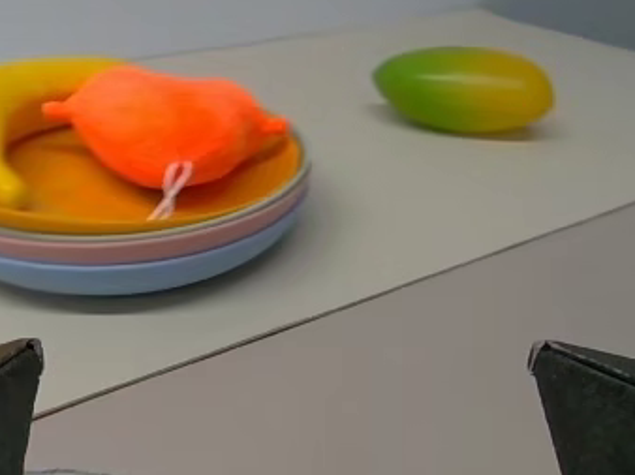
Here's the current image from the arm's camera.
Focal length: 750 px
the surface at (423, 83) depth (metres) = 0.515
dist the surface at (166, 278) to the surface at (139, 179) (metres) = 0.056
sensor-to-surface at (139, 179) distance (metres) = 0.324
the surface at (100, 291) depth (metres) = 0.286
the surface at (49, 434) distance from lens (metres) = 0.232
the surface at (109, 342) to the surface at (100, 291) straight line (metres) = 0.021
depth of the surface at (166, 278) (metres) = 0.291
